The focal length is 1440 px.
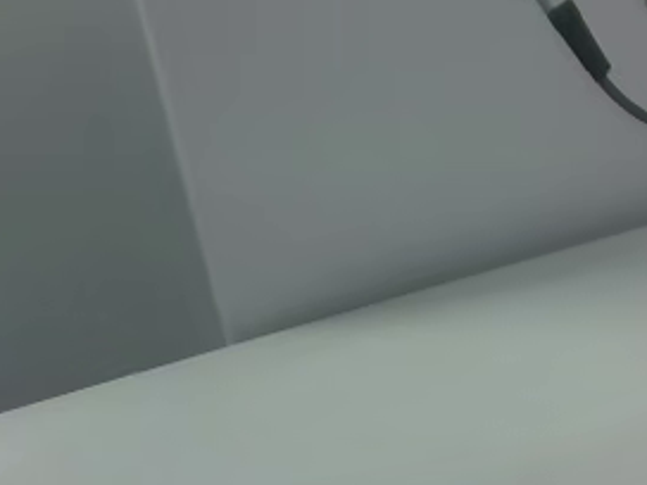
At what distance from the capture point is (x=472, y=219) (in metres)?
0.895

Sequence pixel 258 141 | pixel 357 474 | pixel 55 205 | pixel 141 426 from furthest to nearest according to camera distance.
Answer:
pixel 55 205 > pixel 258 141 > pixel 141 426 > pixel 357 474

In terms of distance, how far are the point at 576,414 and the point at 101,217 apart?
0.624 m

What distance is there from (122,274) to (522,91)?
1.446 feet

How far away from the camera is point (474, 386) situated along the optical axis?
0.704m

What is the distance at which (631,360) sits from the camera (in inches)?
27.22

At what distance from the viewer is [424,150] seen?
879 millimetres

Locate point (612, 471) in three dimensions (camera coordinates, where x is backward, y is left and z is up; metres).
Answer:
(-0.574, -0.116, -0.092)

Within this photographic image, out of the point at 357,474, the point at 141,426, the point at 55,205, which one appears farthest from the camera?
the point at 55,205

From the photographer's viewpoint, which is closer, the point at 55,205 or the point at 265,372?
the point at 265,372

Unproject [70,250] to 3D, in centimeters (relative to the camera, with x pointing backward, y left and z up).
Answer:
(-118.4, 20.8, -0.7)

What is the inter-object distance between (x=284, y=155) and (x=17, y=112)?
0.364 meters

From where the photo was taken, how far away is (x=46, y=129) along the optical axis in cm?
115.6

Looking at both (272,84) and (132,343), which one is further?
(132,343)

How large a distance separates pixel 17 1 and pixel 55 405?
16.50 inches

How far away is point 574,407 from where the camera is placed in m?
0.647

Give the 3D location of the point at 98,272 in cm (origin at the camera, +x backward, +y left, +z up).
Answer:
(-119.2, 18.6, -2.5)

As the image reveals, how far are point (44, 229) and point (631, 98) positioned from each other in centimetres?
50.8

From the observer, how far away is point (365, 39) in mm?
855

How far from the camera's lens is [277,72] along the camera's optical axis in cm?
84.9

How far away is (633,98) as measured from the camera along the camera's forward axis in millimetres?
899

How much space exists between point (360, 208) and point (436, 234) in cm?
5.2

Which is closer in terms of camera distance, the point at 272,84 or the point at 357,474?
the point at 357,474
